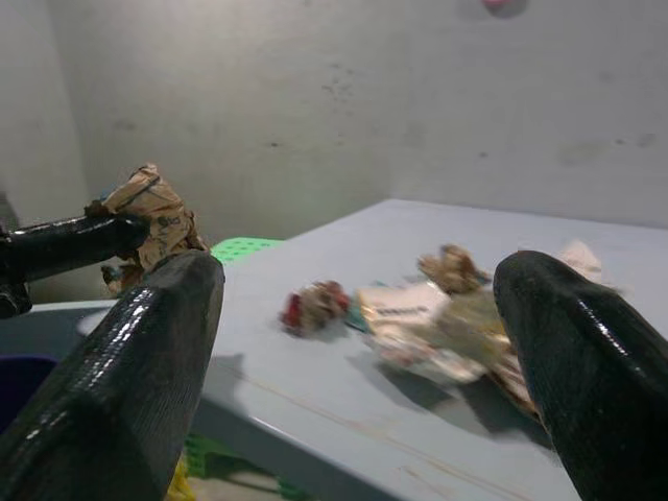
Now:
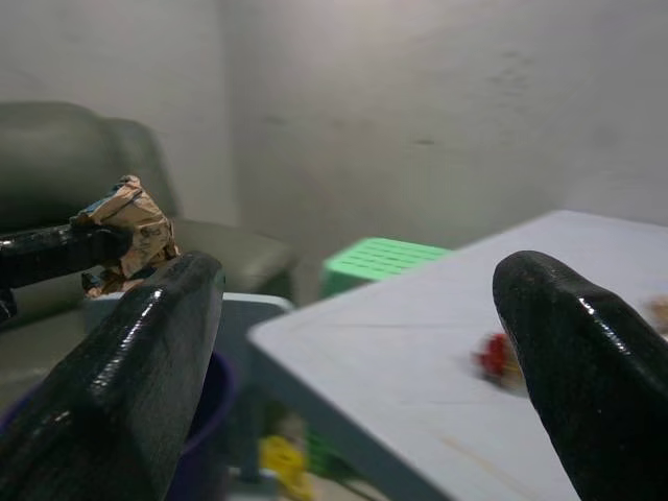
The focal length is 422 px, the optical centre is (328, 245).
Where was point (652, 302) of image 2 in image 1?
[421, 256]
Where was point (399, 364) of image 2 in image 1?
hidden
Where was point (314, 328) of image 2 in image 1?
hidden
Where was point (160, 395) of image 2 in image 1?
on the gripper
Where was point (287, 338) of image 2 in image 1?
hidden
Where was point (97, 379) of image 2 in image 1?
on the gripper
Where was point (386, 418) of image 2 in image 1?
hidden
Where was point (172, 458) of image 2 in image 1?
on the gripper
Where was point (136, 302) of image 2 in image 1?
on the gripper
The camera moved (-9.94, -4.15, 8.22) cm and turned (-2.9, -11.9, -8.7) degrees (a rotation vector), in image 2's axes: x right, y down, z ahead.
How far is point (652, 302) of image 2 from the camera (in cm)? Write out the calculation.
Match in image 1: (421, 256)
Lens distortion: too large to triangulate
Estimated depth ≈ 40.4 cm
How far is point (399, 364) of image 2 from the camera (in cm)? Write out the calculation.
Match in image 1: hidden, so can't triangulate
Estimated depth ≈ 35.3 cm
